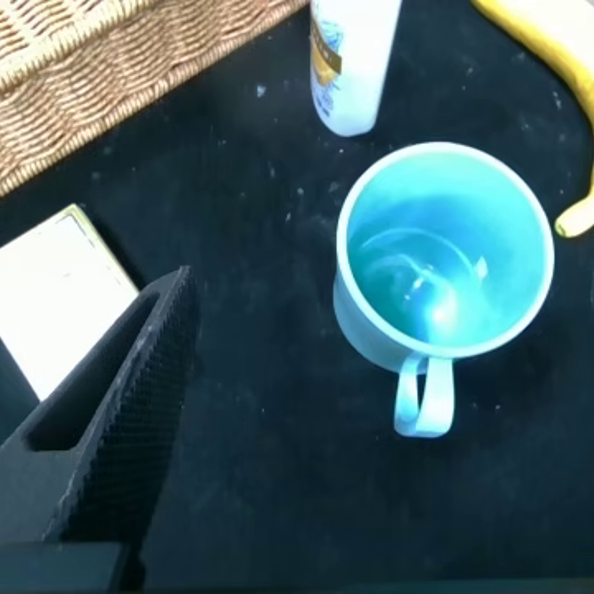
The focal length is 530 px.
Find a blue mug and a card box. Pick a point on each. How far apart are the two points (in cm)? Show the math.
Blue mug: at (444, 276), depth ~ 26.4 cm
Card box: at (45, 306), depth ~ 24.8 cm
Gap in the image plane ~ 19.0 cm
Depth gap = 26.4 - 24.8 = 1.6 cm
Straight-line distance = sqrt(gap in the image plane**2 + depth gap**2) = sqrt(19.0**2 + 1.6**2) = 19.1 cm
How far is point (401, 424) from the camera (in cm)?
21.9
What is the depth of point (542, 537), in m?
0.25
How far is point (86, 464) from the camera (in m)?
0.07
